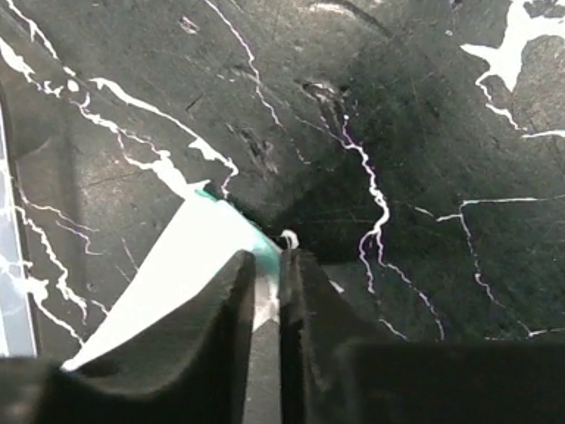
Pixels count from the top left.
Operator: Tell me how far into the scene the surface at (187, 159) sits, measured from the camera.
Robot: Approx. 15.2 centimeters
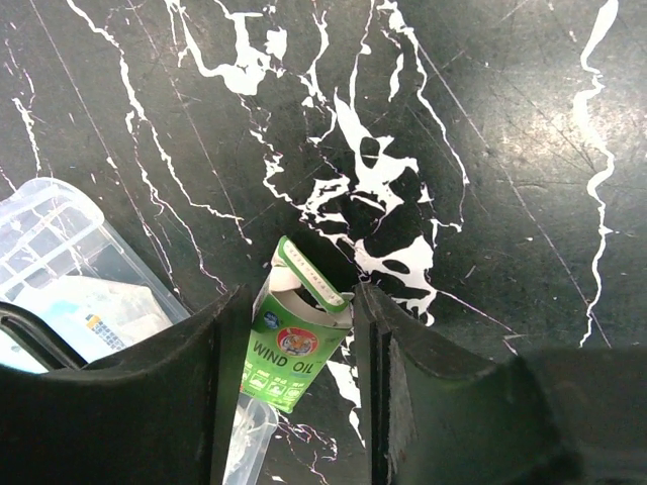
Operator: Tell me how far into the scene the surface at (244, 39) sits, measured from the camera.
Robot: Approx. 11.5 centimeters
